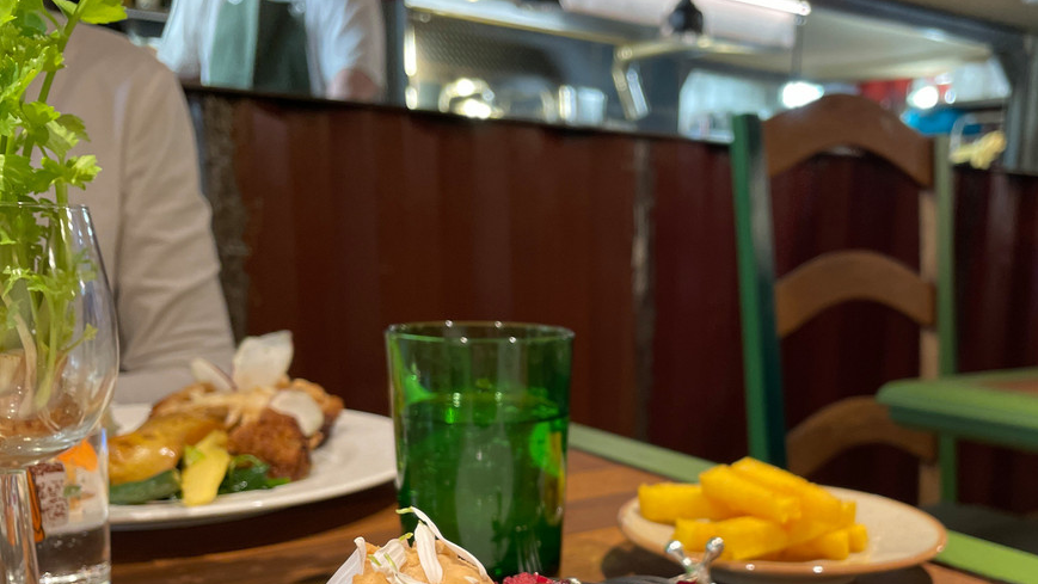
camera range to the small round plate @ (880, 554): 71 centimetres.
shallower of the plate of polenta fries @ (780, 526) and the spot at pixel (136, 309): The plate of polenta fries @ (780, 526).
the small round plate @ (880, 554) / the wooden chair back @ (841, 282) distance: 72 centimetres.
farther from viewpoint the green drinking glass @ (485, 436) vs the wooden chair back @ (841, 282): The wooden chair back.
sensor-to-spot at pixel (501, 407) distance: 67 centimetres.
